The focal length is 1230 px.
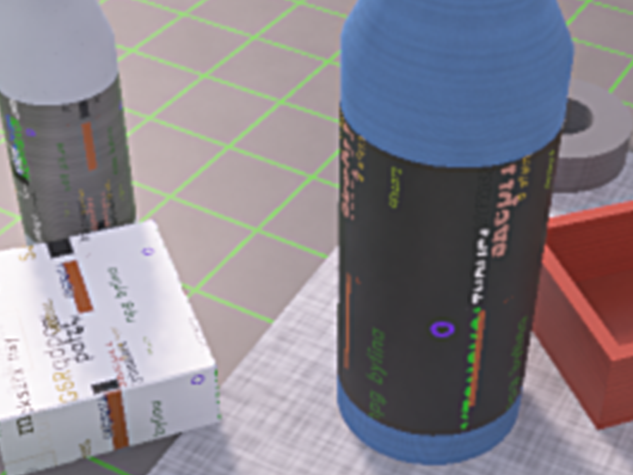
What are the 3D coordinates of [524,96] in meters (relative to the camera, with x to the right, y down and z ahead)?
(0.056, -0.038, 0.328)

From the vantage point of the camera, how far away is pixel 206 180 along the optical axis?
54.5 centimetres

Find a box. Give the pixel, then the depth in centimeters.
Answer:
(87, 347), 42.2 centimeters

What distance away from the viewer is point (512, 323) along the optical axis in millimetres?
386

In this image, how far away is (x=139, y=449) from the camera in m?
0.425

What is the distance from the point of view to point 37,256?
45.9cm

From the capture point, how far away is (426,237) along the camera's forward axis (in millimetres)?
355

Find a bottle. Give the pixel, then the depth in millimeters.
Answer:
(447, 149), 334 millimeters

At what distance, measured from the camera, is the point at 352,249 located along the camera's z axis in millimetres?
379

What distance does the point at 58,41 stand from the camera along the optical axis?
0.431 meters

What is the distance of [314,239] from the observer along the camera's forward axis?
0.513 metres
